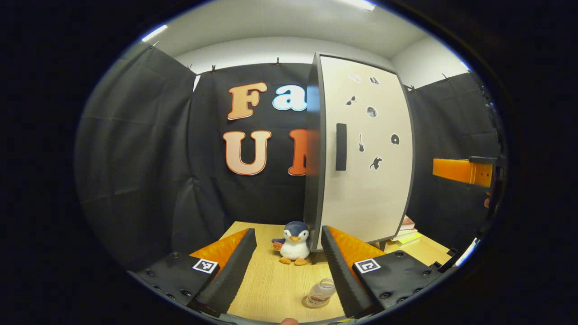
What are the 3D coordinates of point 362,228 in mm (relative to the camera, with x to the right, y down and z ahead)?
(285, 279, 445)

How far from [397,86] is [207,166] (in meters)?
1.281

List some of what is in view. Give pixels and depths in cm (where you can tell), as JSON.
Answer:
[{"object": "worktop", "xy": [271, 289]}, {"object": "coaster", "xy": [312, 304]}, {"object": "plush penguin", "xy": [291, 243], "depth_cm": 53.0}]

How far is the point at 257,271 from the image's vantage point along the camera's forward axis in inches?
17.57

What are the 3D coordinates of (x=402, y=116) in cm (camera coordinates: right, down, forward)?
(45.8, -21.7, 41.0)

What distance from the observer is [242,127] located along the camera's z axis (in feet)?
3.151

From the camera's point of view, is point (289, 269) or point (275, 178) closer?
point (289, 269)

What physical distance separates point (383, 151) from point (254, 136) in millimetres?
791

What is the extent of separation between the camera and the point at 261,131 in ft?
3.131

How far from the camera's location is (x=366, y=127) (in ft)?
1.373

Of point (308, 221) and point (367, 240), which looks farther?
point (308, 221)

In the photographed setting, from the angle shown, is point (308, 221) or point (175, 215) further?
point (175, 215)

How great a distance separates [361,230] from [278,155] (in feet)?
2.320

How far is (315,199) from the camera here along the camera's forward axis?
0.494 meters

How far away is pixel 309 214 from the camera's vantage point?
60.5cm

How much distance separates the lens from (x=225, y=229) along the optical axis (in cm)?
102.0

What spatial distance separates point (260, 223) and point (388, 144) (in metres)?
0.982

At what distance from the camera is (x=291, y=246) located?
1.725 ft
